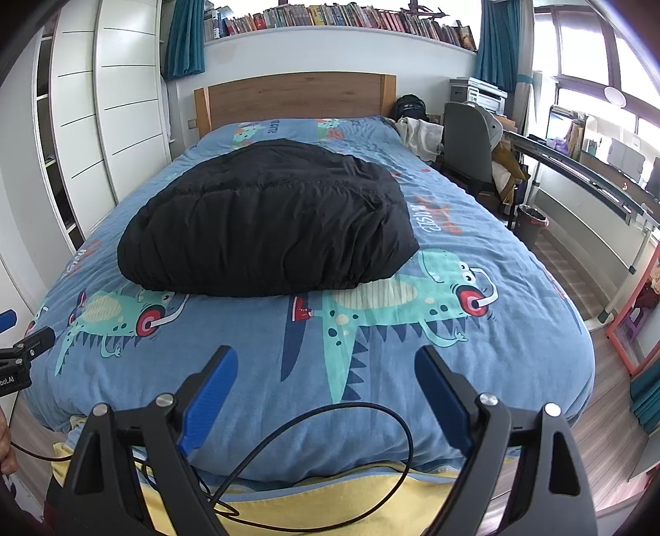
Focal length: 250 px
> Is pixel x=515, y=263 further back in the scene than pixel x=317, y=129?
No
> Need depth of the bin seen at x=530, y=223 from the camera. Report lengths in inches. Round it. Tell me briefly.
From the lens, the bin seen at x=530, y=223 is about 50 inches away.
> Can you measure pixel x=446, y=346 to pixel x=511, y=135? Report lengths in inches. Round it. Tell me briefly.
The Euclidean distance from pixel x=446, y=346 to pixel x=511, y=135 measures 65 inches.
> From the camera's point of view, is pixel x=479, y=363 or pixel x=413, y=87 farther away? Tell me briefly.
Of the pair pixel x=413, y=87 and pixel x=479, y=363, the one farther out is pixel x=413, y=87.
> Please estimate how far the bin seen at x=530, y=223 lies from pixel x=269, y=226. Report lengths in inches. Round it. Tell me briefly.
The distance from the bin seen at x=530, y=223 to pixel x=269, y=226 is 68 inches.
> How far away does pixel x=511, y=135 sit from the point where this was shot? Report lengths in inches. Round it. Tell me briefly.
Pixel x=511, y=135 sits 44 inches from the camera.
